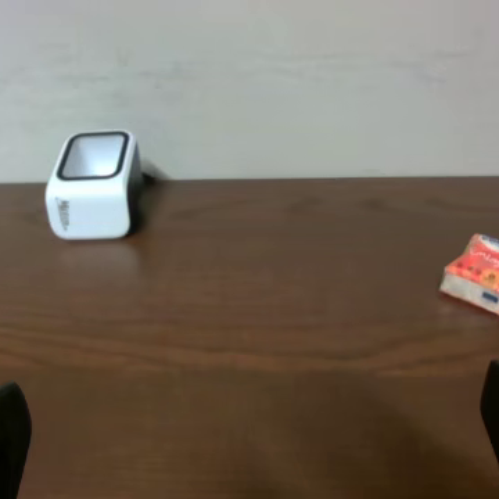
**In gripper-forward terms, how far away is the orange tissue pack from the tips?**
Something like 25.3 cm.

**What left-right shift would put the TCP in line with the orange tissue pack?**
It's 19.7 cm right.

